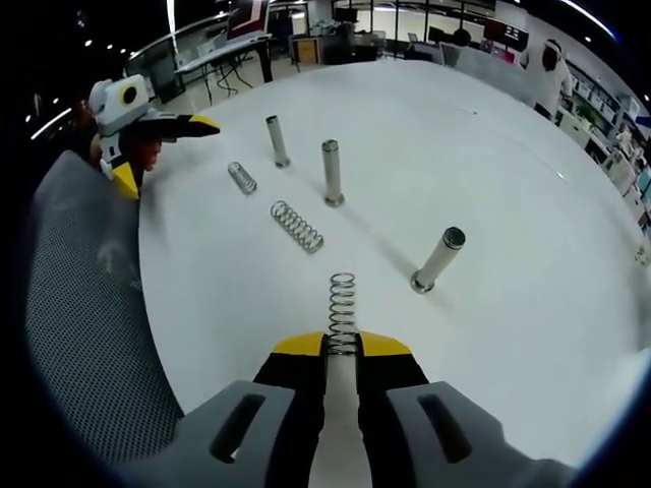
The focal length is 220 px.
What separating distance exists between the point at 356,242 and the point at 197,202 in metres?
0.176

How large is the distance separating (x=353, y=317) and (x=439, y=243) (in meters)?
0.068

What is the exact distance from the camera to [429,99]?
346 millimetres

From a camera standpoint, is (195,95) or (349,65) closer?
(349,65)

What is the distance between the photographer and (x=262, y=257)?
0.513 ft

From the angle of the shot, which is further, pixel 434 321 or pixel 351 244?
pixel 351 244

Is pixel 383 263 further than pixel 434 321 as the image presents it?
Yes

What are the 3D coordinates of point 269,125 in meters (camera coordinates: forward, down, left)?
(0.178, -0.110, 0.062)

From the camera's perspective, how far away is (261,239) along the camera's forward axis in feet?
0.545

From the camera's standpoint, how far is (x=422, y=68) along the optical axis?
576mm

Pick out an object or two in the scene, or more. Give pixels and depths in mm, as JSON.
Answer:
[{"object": "white table", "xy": [488, 154], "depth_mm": 228}]

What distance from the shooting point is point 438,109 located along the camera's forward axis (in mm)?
313

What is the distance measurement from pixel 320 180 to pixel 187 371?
201 millimetres

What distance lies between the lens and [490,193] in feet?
0.601

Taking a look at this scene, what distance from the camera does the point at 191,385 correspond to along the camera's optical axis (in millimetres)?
100

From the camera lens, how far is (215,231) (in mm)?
175

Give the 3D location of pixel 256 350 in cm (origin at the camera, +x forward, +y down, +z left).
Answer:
(11.8, 6.9, 4.9)

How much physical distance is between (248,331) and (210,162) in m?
0.236
